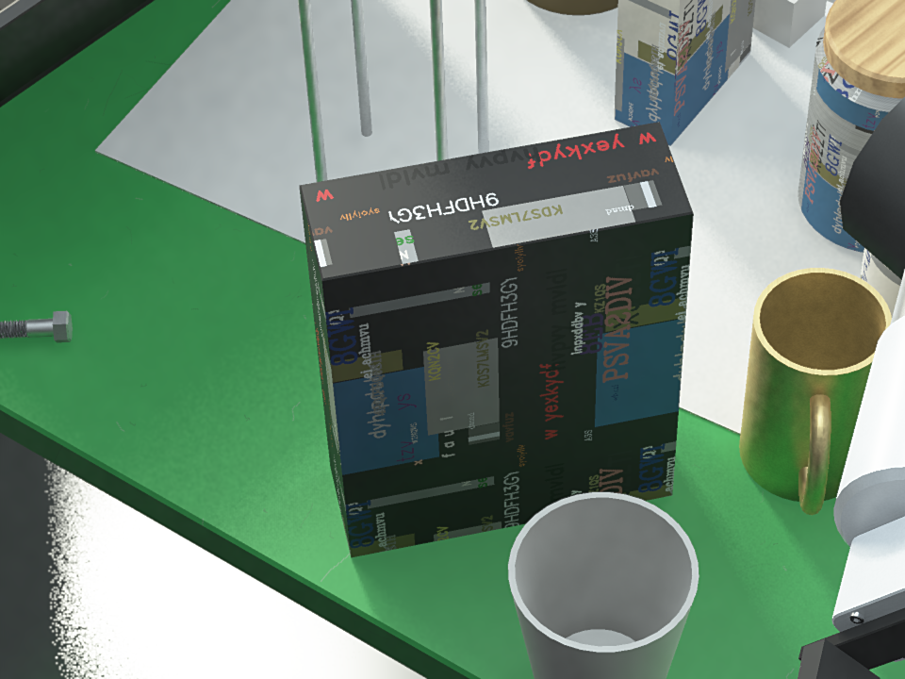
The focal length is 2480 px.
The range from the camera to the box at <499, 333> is 112.7 centimeters.
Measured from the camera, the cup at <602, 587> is 118.7 centimeters away.
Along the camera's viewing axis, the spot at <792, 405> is 119.7 centimeters out.
